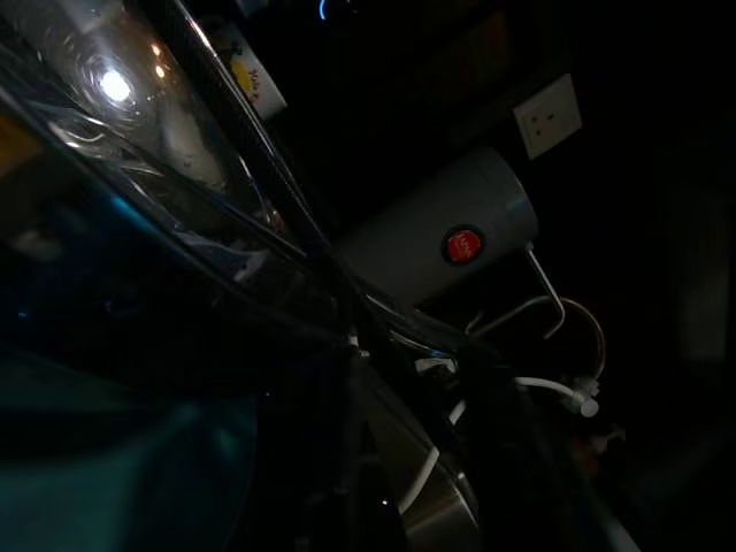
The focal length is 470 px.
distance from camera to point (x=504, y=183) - 19.9 inches
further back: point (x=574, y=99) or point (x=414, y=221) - point (x=574, y=99)
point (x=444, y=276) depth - 21.2 inches
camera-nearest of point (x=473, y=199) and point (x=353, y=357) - point (x=353, y=357)
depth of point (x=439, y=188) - 20.5 inches
